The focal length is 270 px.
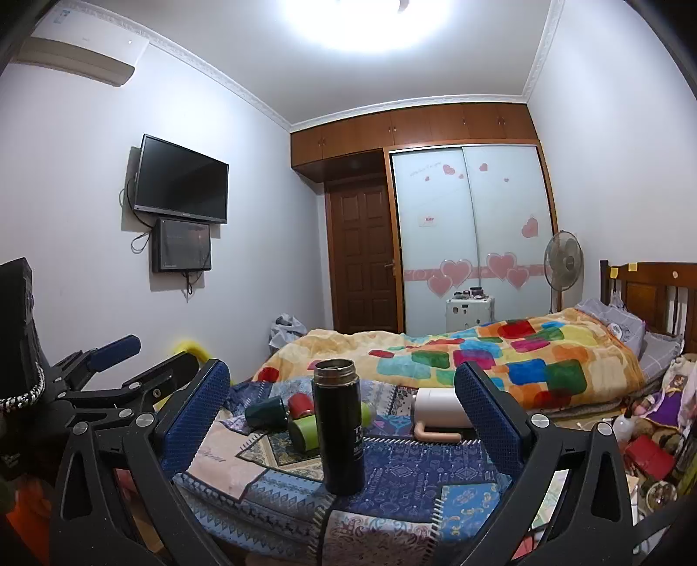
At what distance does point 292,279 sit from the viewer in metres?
2.652

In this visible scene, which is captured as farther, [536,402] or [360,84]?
[360,84]

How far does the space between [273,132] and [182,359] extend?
2803mm

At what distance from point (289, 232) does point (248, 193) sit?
0.681 metres

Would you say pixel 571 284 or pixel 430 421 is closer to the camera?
pixel 430 421

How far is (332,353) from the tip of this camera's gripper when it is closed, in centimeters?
101.3

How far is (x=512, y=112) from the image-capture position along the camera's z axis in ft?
5.934

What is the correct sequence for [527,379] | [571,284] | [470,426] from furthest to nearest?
1. [571,284]
2. [527,379]
3. [470,426]

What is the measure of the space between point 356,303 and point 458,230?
1.507m

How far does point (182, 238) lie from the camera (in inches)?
52.33

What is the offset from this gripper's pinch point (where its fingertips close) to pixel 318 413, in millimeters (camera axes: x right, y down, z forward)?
(-30, 128, 199)

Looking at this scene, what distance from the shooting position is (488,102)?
1.884m

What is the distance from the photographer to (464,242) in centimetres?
218.2

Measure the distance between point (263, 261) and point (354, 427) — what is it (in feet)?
6.709

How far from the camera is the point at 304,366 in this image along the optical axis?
3.270ft

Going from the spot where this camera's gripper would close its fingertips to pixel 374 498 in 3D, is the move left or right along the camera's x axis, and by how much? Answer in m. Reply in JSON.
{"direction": "right", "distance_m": 0.048}

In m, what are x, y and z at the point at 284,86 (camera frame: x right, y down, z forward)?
(-0.496, -1.787, 1.843)

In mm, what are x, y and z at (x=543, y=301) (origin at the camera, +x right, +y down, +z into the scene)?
(1811, 110, 1901)

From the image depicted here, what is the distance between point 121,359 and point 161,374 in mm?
106

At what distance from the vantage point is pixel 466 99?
6.355ft

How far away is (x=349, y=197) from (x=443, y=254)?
4.825 ft

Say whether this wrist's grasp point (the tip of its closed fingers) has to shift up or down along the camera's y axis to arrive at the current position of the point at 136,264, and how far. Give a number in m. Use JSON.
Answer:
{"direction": "up", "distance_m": 0.165}

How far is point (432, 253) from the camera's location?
7.543ft

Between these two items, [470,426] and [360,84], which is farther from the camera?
[360,84]

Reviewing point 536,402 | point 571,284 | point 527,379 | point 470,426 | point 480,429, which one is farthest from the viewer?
point 571,284

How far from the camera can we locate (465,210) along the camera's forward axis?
215.2 cm

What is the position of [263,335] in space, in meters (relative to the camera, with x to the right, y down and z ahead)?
(-0.635, 0.379, 2.149)
